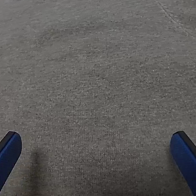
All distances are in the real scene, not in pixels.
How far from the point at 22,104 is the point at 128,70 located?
106 mm

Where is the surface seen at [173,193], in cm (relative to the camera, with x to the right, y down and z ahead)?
(5.8, 7.5, 11.4)

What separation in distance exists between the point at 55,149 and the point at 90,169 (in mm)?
33

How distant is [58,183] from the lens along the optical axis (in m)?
0.126

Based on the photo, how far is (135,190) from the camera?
119mm

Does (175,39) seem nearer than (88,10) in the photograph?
Yes

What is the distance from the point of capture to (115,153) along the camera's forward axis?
0.133 meters

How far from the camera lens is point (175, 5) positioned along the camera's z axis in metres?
0.194

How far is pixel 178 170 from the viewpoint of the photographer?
0.120 m

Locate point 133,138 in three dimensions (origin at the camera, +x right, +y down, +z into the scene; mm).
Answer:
(28, 32, 137)

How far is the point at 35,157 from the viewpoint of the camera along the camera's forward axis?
136 mm

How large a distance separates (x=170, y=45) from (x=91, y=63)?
8.6 cm

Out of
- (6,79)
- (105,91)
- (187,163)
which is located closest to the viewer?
(187,163)

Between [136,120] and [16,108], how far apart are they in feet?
0.371

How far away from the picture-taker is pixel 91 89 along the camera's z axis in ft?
0.526

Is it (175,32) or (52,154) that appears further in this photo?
(175,32)

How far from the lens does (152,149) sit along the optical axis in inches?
5.14
